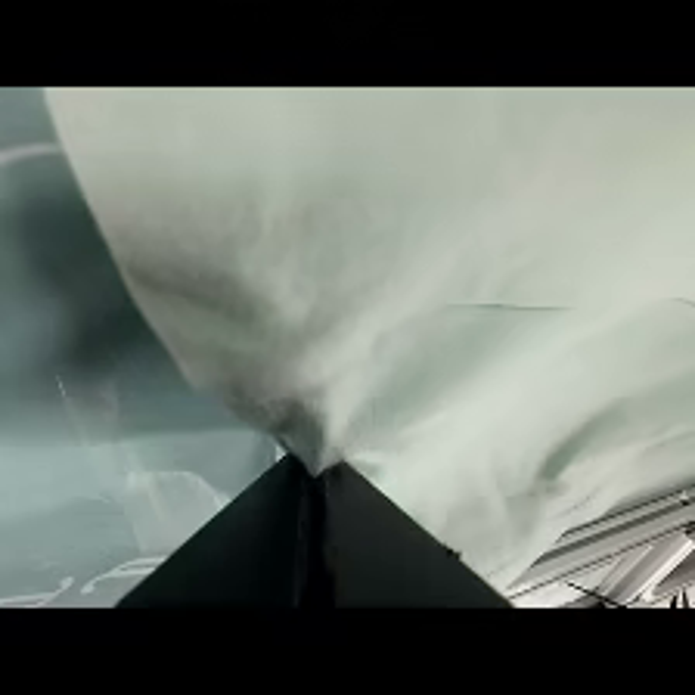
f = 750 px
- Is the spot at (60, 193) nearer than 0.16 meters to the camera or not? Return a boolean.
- True
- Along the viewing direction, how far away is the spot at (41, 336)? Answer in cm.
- Approximately 12.6 centimeters
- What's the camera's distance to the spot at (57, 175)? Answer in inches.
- Approximately 4.2 inches
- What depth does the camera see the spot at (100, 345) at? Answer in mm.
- Approximately 132 millimeters
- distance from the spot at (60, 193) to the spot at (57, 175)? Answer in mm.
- Approximately 3 millimeters
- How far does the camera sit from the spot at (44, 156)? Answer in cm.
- Approximately 10.4 centimeters
